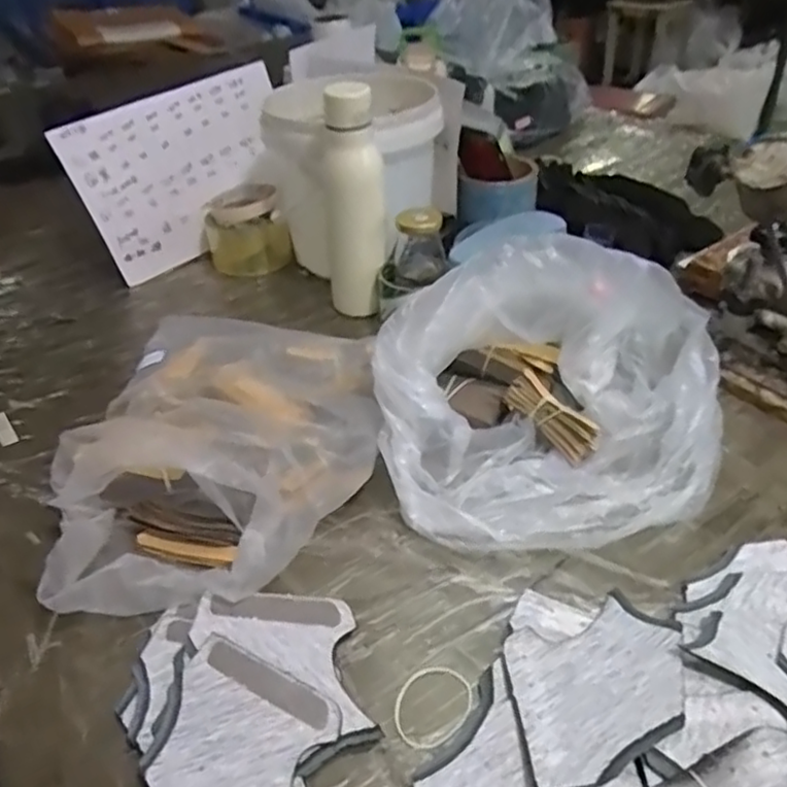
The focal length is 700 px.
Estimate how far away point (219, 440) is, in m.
0.550
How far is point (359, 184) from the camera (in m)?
0.723
